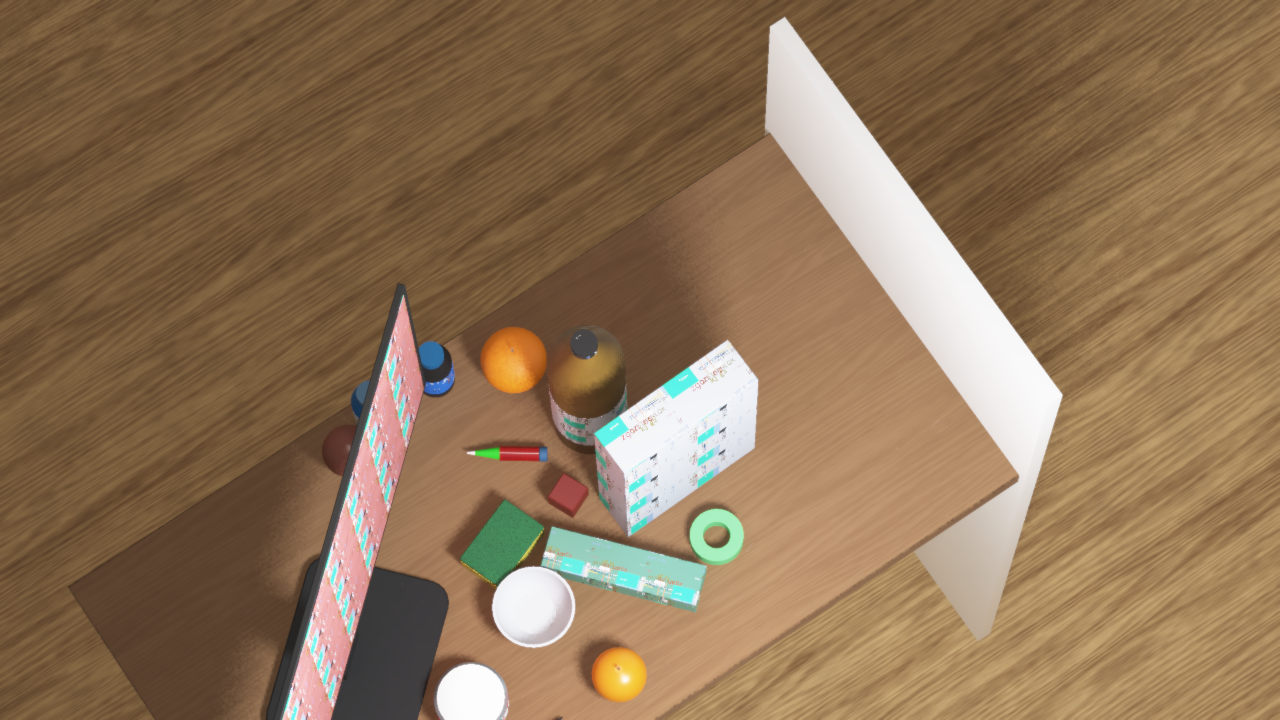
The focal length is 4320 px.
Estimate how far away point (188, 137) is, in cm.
606.6
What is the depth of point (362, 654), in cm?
497.6
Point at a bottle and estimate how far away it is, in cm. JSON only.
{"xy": [437, 369], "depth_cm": 499.0}
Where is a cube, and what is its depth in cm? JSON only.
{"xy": [568, 495], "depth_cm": 500.2}
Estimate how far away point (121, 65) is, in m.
6.10
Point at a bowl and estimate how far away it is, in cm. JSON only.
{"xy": [533, 607], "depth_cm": 499.6}
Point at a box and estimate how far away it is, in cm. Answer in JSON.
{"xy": [624, 569], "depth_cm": 497.3}
